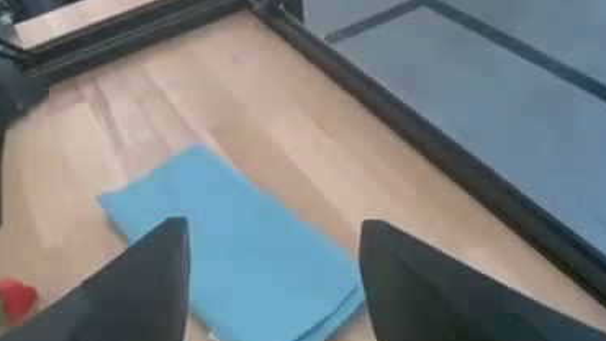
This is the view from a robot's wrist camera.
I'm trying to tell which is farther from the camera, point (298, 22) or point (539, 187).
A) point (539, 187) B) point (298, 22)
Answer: A
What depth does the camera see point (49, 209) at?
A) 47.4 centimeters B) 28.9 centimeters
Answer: A
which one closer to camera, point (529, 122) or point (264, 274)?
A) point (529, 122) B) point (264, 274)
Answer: B
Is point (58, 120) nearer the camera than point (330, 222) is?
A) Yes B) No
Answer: B
